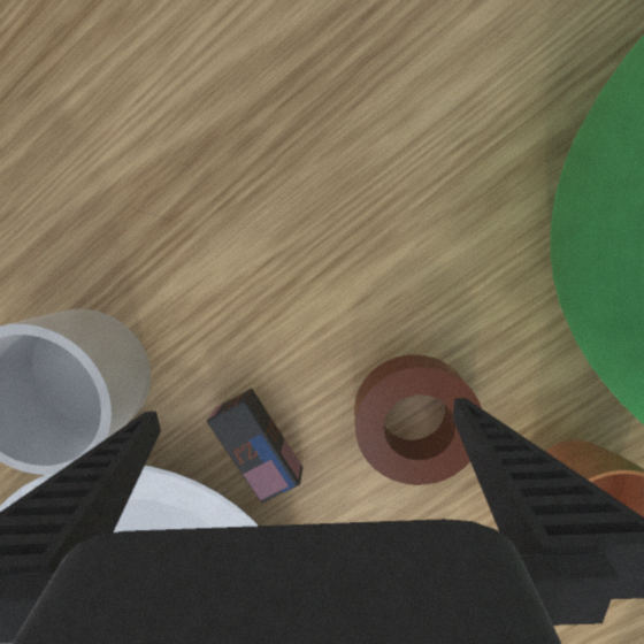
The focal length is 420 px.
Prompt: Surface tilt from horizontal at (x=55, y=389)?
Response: 0 deg

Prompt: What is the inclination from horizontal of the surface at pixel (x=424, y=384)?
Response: 0 deg

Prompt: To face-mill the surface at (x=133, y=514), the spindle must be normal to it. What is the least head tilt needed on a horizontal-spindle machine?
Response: 90 deg

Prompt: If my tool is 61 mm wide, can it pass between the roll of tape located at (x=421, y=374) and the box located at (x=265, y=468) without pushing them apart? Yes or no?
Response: no

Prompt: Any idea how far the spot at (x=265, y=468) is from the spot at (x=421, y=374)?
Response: 87 mm

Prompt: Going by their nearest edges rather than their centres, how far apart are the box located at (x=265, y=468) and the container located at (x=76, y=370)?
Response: 34 mm

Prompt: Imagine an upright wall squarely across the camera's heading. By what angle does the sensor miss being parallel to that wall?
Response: 77 deg

